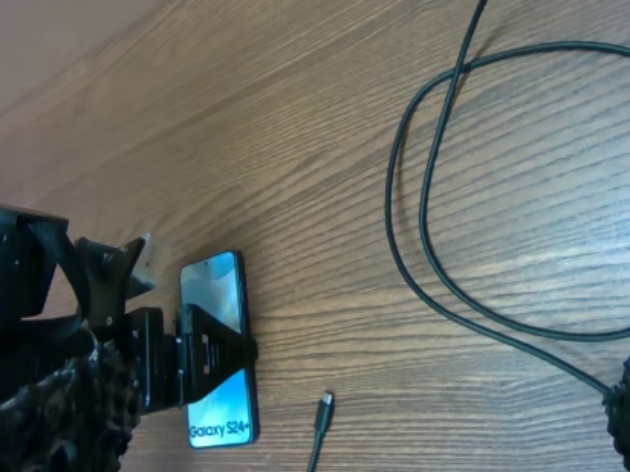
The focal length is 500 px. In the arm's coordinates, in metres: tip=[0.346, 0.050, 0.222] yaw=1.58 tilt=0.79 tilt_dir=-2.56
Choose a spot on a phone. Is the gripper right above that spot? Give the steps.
Phone: at (224, 420)
Spot straight below the gripper: (570, 326)
Gap right in the image ≈ -0.271 m
Gap up in the image ≈ -0.082 m
Image right, in the arm's axes = (cos(yaw), sin(yaw)) = (cos(1.58), sin(1.58)) = (-0.009, 1.000)
Image up, in the arm's axes = (-sin(yaw), cos(yaw)) = (-1.000, -0.009)
Move = gap right × image right + gap up × image up = -0.271 × (-0.009, 1.000) + (-0.082) × (-1.000, -0.009) = (0.084, -0.270) m
Goal = tip + move = (0.346, 0.050) + (0.084, -0.270) = (0.430, -0.220) m
Length of the move = √(0.084² + (-0.270)²) = 0.283 m
Lined up (within 0.02 m)? 0.283 ≥ 0.02, so no
